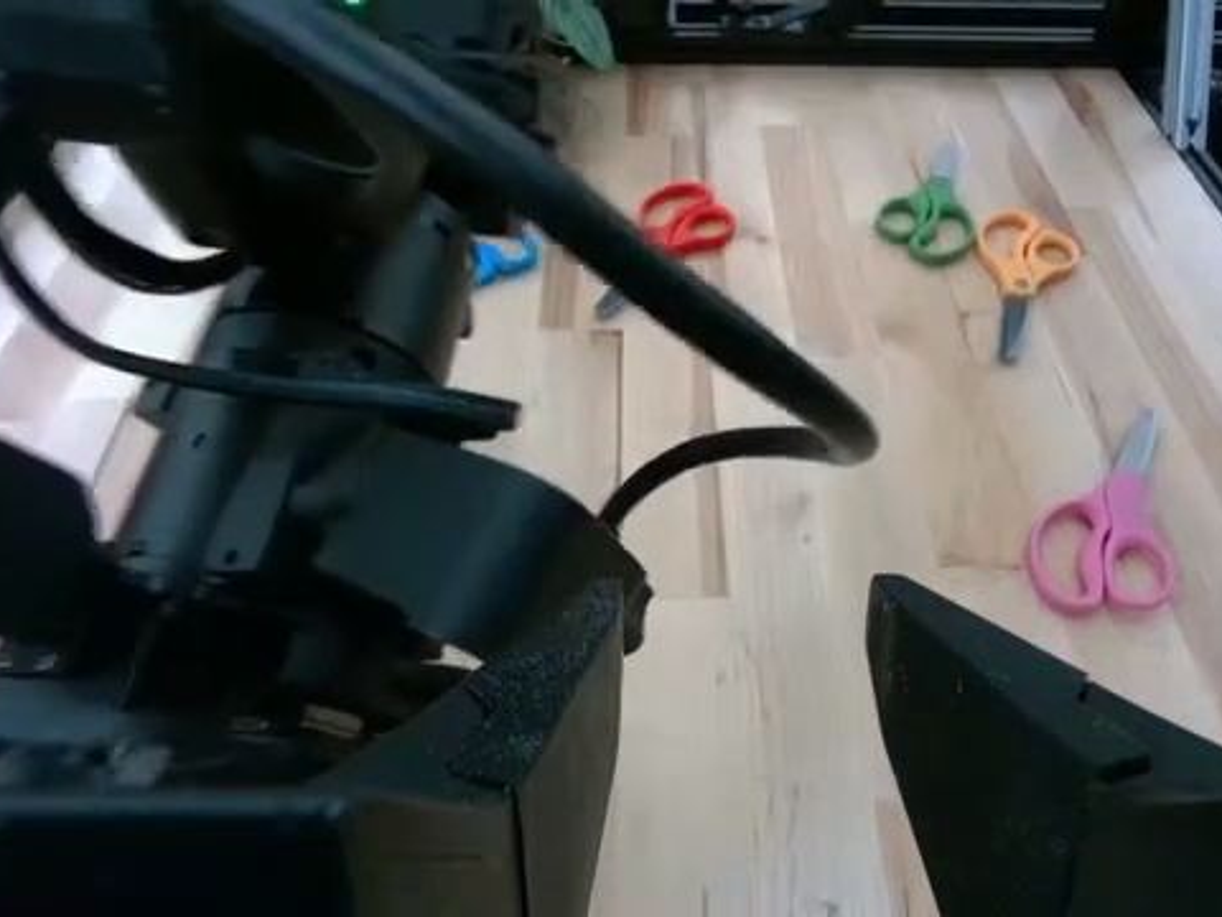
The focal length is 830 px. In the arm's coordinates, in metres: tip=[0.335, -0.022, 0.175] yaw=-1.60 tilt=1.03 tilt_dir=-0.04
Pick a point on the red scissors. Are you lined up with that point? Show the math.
Red scissors: pixel (683, 217)
Spot straight below the gripper: (694, 905)
Gap right in the picture ≈ 0.000 m
Gap up in the picture ≈ 0.353 m
Picture right, in the arm's axes = (cos(yaw), sin(yaw)) = (cos(-1.60), sin(-1.60)) = (-0.029, -1.000)
Picture up, in the arm's axes = (-sin(yaw), cos(yaw)) = (1.000, -0.029)
Move = gap right × picture right + gap up × picture up = 0.000 × (-0.029, -1.000) + 0.353 × (1.000, -0.029) = (0.353, -0.010) m
New position = tip + move = (0.335, -0.022) + (0.353, -0.010) = (0.688, -0.032) m
Distance to move = √(0.353² + (-0.010)²) = 0.353 m
Lined up (within 0.02 m)? 0.353 ≥ 0.02, so no
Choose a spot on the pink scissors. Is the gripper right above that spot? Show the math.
Pink scissors: pixel (1113, 508)
Spot straight below the gripper: (694, 905)
Gap right in the picture ≈ 0.182 m
Gap up in the picture ≈ 0.151 m
Picture right, in the arm's axes = (cos(yaw), sin(yaw)) = (cos(-1.60), sin(-1.60)) = (-0.029, -1.000)
Picture up, in the arm's axes = (-sin(yaw), cos(yaw)) = (1.000, -0.029)
Move = gap right × picture right + gap up × picture up = 0.182 × (-0.029, -1.000) + 0.151 × (1.000, -0.029) = (0.146, -0.186) m
New position = tip + move = (0.335, -0.022) + (0.146, -0.186) = (0.481, -0.208) m
Distance to move = √(0.146² + (-0.186)²) = 0.236 m
Lined up (within 0.02 m)? 0.236 ≥ 0.02, so no
